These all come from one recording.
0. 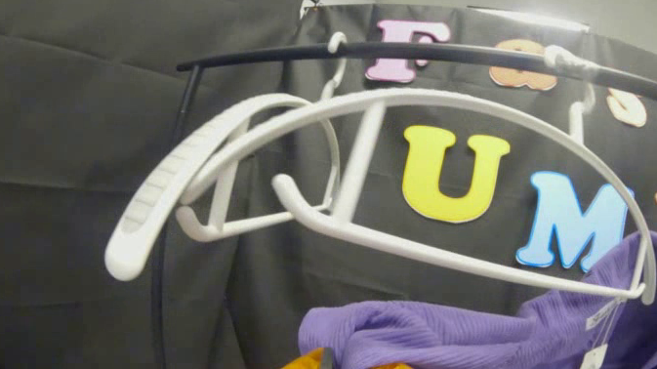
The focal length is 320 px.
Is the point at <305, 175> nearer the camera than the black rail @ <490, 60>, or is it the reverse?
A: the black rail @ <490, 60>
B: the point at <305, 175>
A

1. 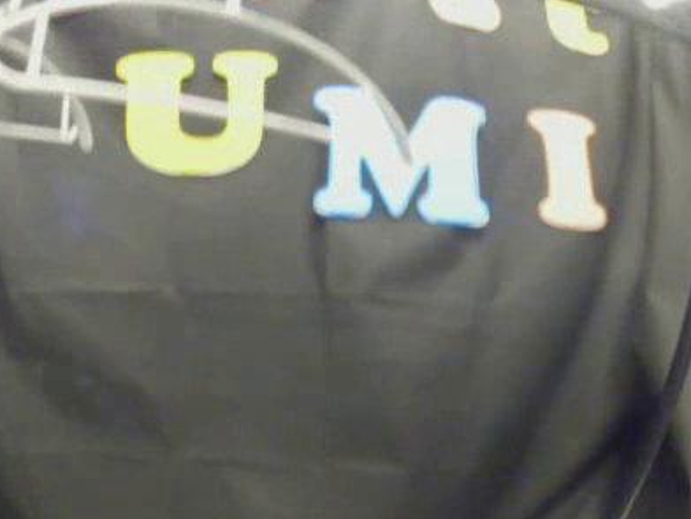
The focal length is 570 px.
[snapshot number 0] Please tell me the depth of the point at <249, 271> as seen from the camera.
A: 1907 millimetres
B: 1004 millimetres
B

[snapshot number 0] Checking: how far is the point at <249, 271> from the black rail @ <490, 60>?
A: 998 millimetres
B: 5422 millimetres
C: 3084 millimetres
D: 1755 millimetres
A

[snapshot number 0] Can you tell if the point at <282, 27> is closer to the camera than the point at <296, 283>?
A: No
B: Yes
A

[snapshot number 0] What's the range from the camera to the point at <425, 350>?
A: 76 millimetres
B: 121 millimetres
B

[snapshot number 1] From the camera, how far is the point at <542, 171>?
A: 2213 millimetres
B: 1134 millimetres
B

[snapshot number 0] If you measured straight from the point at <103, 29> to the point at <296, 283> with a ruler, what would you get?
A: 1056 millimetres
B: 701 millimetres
A

